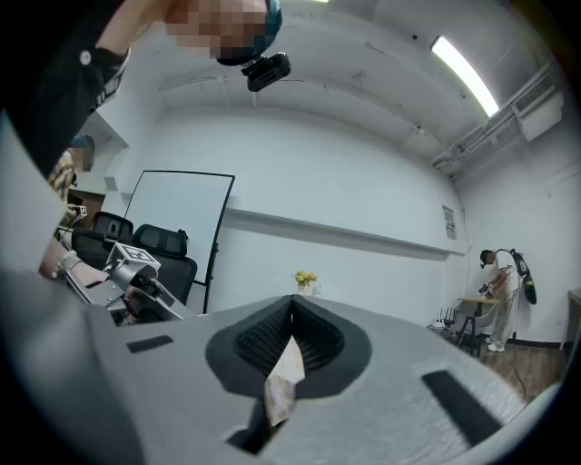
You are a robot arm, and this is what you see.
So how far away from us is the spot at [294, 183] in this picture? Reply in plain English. The spot at [294, 183] lies at roughly 1.30 m from the camera.
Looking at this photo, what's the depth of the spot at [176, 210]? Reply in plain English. Relative to the camera, the spot at [176, 210] sits at a depth of 0.98 m.
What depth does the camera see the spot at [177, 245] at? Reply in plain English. The depth at the spot at [177, 245] is 0.76 m.
